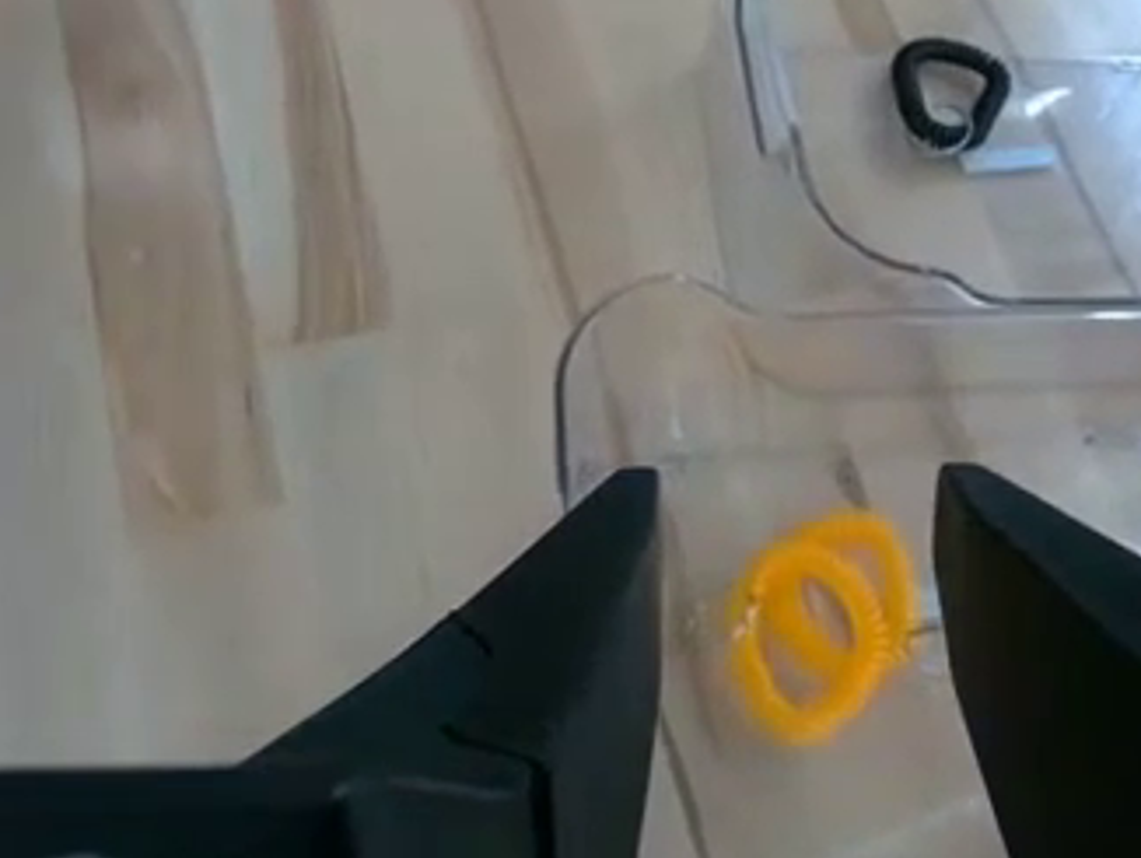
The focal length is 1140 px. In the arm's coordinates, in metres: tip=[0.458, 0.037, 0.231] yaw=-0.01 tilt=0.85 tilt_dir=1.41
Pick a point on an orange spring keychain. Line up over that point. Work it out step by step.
Orange spring keychain: pixel (838, 555)
Spot straight below the gripper: (605, 786)
Gap right in the picture ≈ 0.066 m
Gap up in the picture ≈ 0.067 m
Picture right, in the arm's axes = (cos(yaw), sin(yaw)) = (cos(-0.01), sin(-0.01)) = (1.000, -0.010)
Picture up, in the arm's axes = (-sin(yaw), cos(yaw)) = (0.010, 1.000)
Move = gap right × picture right + gap up × picture up = 0.066 × (1.000, -0.010) + 0.067 × (0.010, 1.000) = (0.067, 0.066) m
Goal = tip + move = (0.458, 0.037) + (0.067, 0.066) = (0.525, 0.103) m
Length of the move = √(0.067² + 0.066²) = 0.094 m
Lined up before moving (within 0.02 m)? 0.094 ≥ 0.02, so no
